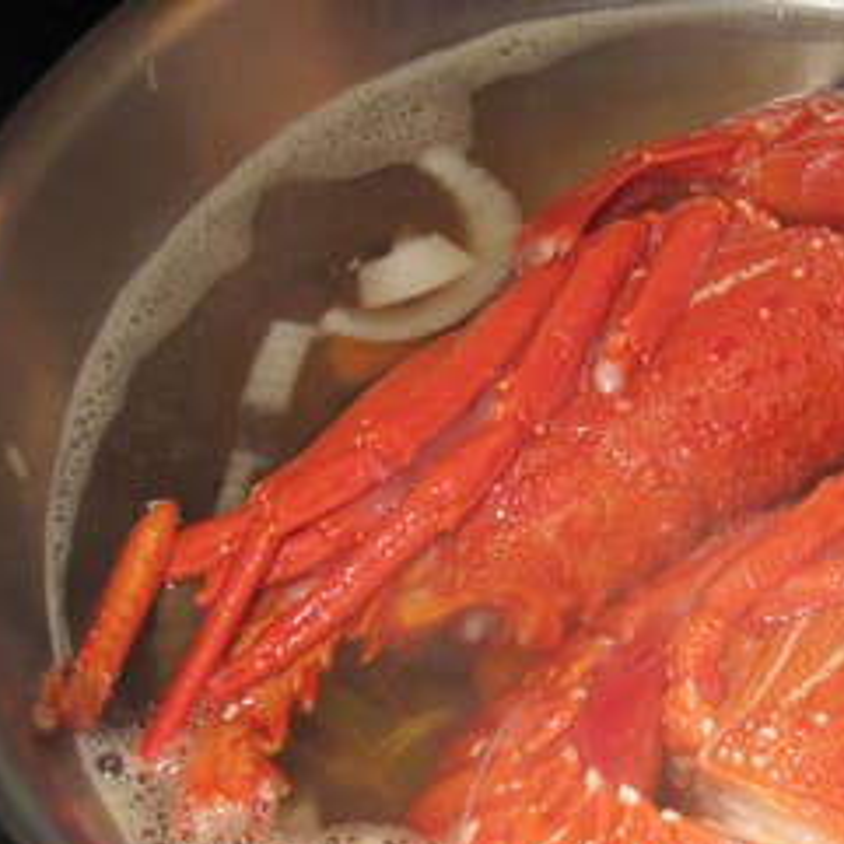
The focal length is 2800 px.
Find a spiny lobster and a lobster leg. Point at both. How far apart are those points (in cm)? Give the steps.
Spiny lobster: pixel (583, 414), depth ≈ 44.8 cm
Lobster leg: pixel (414, 509), depth ≈ 43.3 cm
Difference across the image ≈ 3.0 cm
Depth difference = 44.8 − 43.3 = 1.5 cm
Straight-line distance = √(difference across the image² + depth difference²) = √(3.0² + 1.5²) = 3.4 cm
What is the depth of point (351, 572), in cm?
43.0
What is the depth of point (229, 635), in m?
0.426
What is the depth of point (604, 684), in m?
0.427
